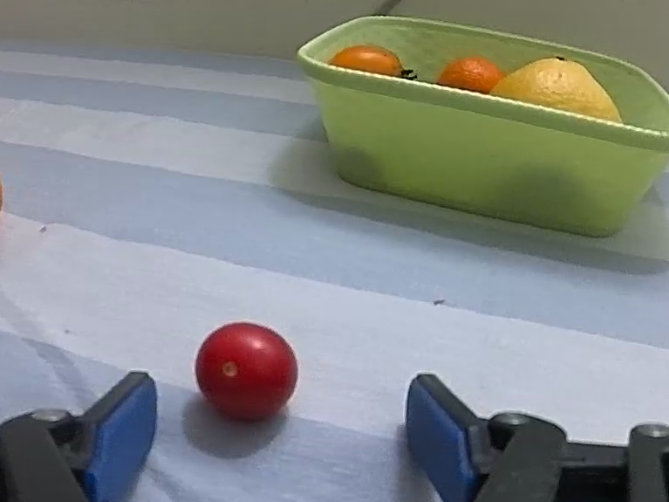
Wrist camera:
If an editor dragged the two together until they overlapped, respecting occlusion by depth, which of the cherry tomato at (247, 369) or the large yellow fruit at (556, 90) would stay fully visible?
the cherry tomato
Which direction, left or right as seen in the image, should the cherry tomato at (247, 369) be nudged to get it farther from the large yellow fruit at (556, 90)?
left
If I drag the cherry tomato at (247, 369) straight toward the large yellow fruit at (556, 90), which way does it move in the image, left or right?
right
